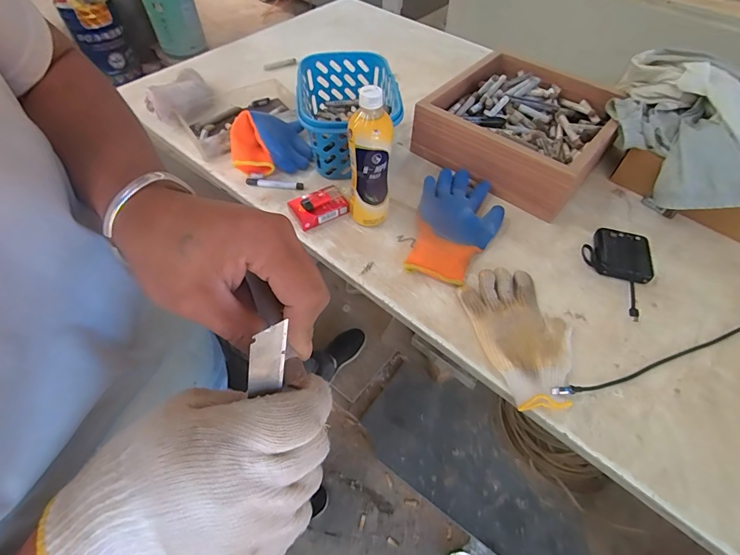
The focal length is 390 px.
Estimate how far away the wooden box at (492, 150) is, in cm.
73.3
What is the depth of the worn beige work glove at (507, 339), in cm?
52.0
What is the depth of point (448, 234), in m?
0.616
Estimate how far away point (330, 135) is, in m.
0.648
